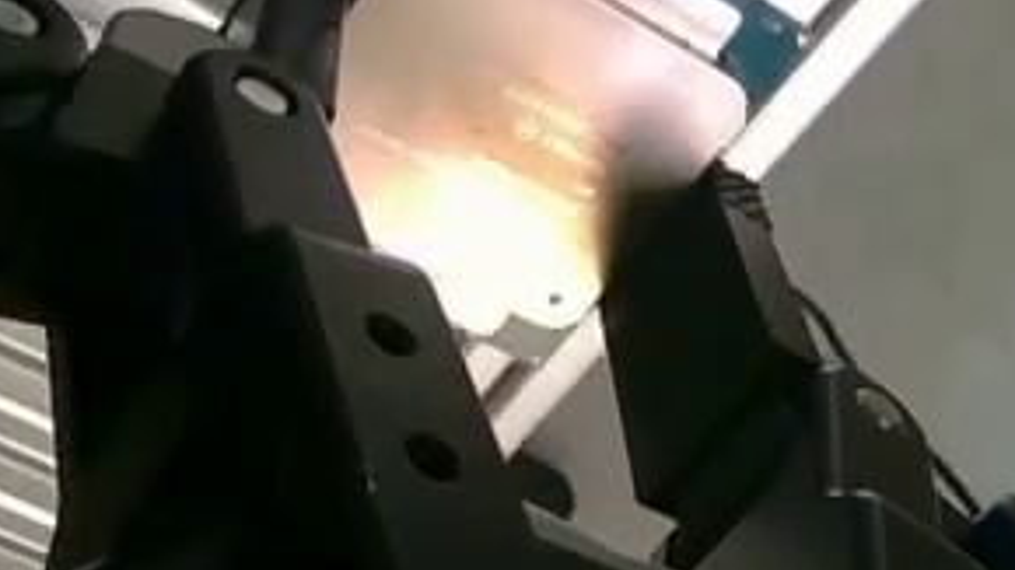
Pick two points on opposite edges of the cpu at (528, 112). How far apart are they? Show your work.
Real size: about 3.7 cm
Endpoints: (346, 1), (645, 184)
Size in pixels = sqrt((645 - 346)^2 + (184 - 1)^2) = 351 px
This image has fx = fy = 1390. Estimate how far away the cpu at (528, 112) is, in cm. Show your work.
Depth = focal length * real size / size in pixels = 1390 * 3.7 / 351 = 14.7 cm
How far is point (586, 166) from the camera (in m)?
0.15
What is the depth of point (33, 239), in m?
0.10
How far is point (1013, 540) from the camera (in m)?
0.11
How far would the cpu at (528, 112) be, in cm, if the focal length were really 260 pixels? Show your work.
Depth = focal length * real size / size in pixels = 260 * 3.7 / 351 = 2.7 cm
